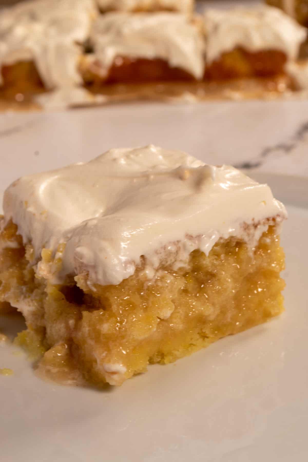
Question: Seen from the camera, which is farther off, the cream cheese frosting layer at x=135, y=212 or the square cake slice at x=144, y=49?
A: the cream cheese frosting layer
B: the square cake slice
Answer: B

Question: Longest side of the square cake slice at x=144, y=49 — how long?
A: 6.7 centimeters
B: 18.6 centimeters
C: 11.2 centimeters
Answer: A

Question: How much distance lies between the square cake slice at x=144, y=49 and the cream cheese frosting layer at x=135, y=212, point to point?
A: 26.2 centimeters
B: 16.1 centimeters
Answer: A

Question: So how long's the cream cheese frosting layer at x=135, y=212?
A: 34.6 centimeters
B: 7.9 centimeters
C: 16.5 centimeters
Answer: B

